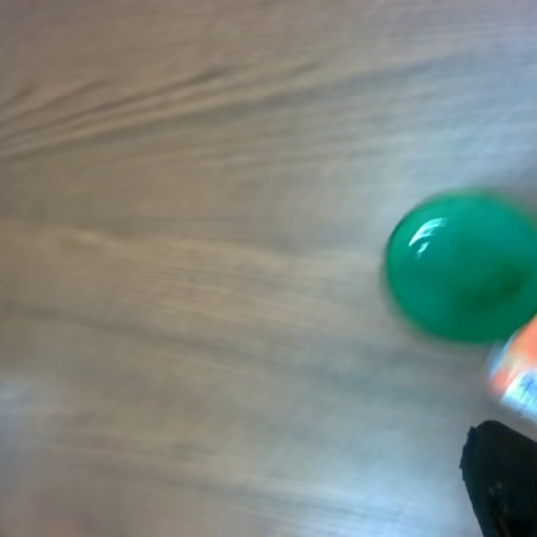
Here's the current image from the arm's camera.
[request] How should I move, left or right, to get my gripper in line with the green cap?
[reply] right
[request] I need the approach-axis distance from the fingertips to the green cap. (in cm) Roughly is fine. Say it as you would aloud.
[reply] eleven centimetres
